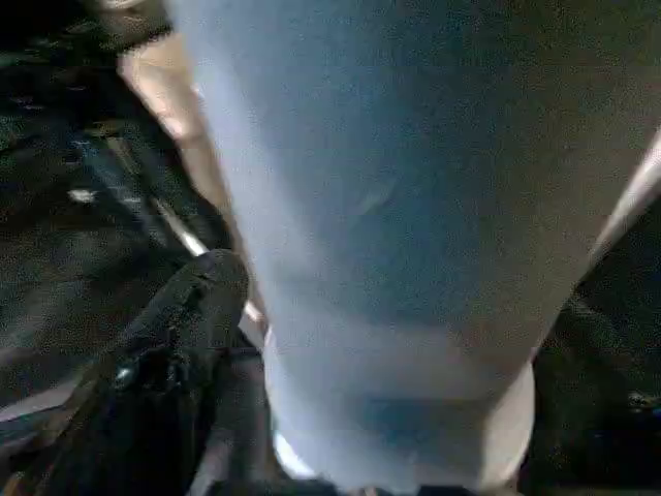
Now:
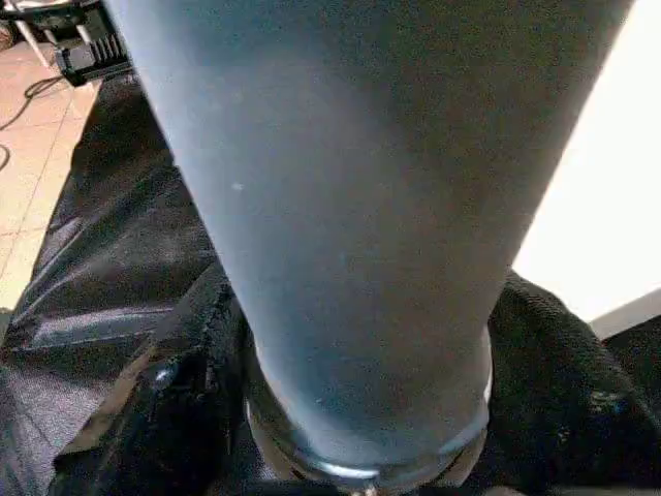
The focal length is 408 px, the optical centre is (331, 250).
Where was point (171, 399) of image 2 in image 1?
on the gripper
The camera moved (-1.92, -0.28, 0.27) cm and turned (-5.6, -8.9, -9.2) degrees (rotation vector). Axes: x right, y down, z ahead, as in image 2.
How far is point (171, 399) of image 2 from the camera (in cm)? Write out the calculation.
In image 1: it moves with the camera, so can't triangulate
Depth ≈ 6.3 cm
